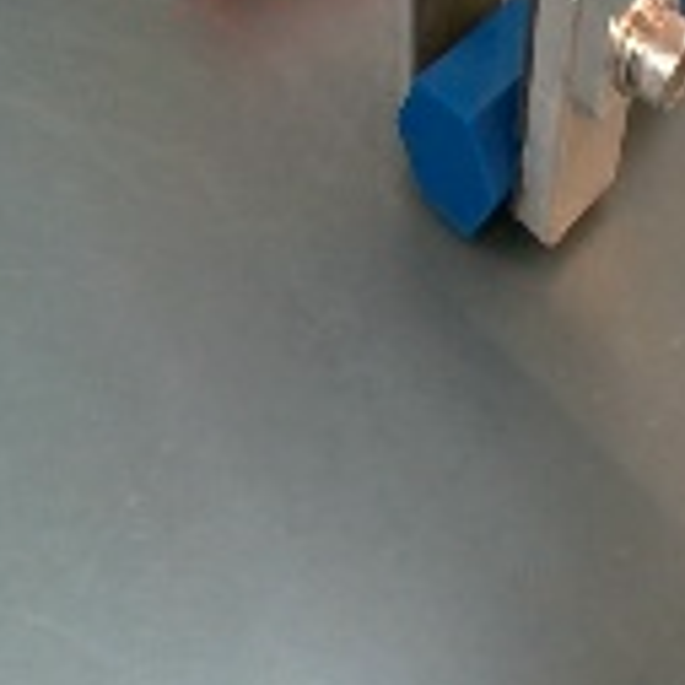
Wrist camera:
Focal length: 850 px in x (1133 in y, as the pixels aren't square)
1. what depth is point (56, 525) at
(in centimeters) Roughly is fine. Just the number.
13
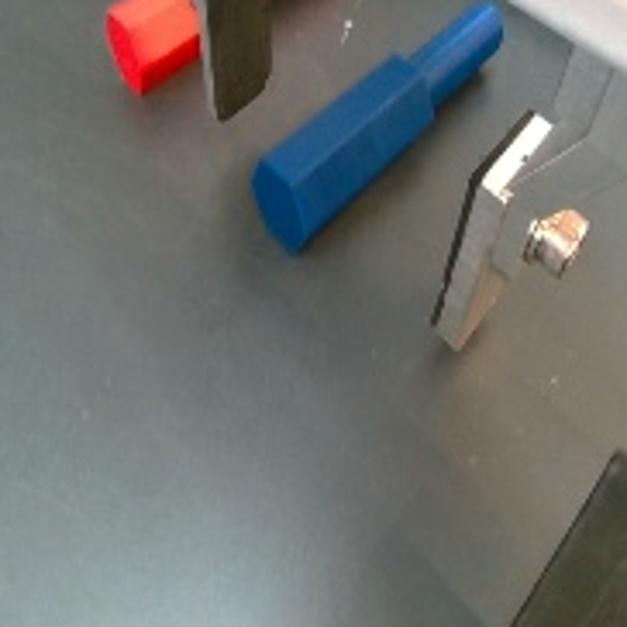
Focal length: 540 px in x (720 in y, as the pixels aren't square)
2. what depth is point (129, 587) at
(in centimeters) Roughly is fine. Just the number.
11
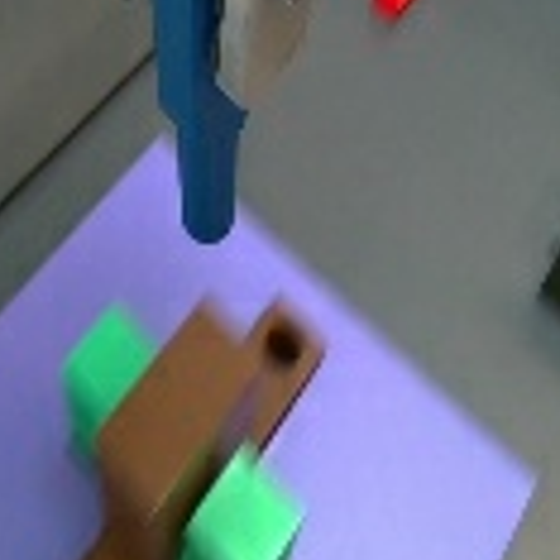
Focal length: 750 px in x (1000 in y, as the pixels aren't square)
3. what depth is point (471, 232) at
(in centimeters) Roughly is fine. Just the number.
49
